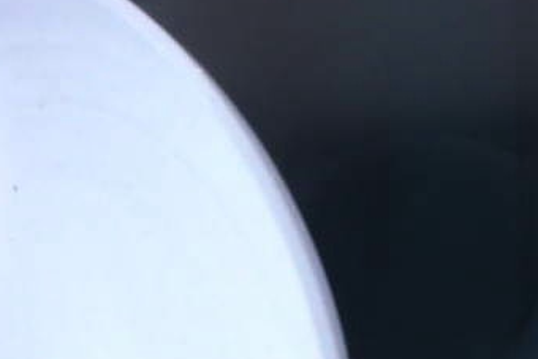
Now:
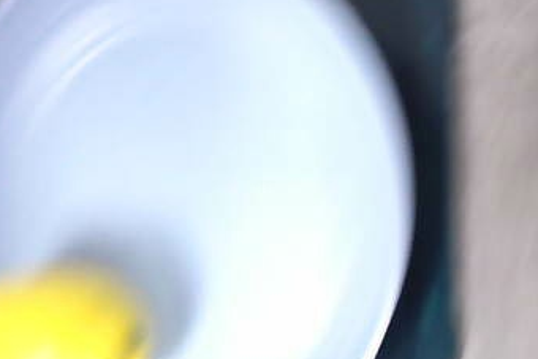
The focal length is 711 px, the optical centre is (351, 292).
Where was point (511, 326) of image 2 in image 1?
out of view
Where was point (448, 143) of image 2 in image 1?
out of view
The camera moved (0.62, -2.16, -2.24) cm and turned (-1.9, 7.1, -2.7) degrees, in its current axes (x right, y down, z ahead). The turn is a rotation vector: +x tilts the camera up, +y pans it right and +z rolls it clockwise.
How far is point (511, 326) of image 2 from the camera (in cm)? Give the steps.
Same point in image 1: out of view, so can't triangulate
Estimated depth: about 23.0 cm
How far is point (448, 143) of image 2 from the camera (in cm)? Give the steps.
Same point in image 1: out of view, so can't triangulate
Estimated depth: about 22.8 cm
